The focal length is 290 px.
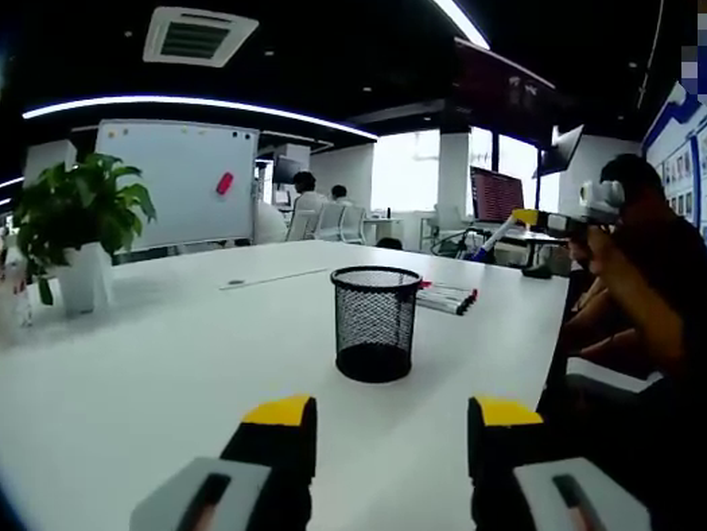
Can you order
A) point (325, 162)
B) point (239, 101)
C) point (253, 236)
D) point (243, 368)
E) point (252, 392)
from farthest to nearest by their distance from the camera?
point (325, 162) → point (239, 101) → point (253, 236) → point (243, 368) → point (252, 392)

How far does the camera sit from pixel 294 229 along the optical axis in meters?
2.177

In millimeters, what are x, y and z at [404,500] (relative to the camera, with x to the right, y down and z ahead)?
(26, 143, 128)

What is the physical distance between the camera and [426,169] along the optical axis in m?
5.225

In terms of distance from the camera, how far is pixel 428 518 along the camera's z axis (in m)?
0.112

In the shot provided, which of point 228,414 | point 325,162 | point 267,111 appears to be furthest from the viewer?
point 325,162

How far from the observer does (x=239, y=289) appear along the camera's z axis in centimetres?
57.1

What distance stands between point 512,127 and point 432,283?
849 millimetres

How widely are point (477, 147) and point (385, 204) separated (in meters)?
2.209

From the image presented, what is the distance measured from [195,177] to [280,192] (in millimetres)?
2673

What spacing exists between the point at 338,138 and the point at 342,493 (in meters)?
6.740

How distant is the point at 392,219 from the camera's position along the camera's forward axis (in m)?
5.398

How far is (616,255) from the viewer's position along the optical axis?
0.304 meters

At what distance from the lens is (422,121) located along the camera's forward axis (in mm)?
5073

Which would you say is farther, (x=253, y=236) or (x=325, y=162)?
(x=325, y=162)

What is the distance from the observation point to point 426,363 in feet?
0.976

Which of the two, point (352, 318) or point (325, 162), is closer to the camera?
point (352, 318)

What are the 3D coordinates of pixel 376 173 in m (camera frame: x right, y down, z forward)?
(0.462, -1.981, 5.887)

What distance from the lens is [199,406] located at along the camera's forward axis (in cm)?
20.9

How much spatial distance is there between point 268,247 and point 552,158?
1788 mm

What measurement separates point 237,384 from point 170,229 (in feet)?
3.995

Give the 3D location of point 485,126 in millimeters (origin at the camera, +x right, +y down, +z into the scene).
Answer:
(491, -546, 918)

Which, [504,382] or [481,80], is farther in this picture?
[481,80]
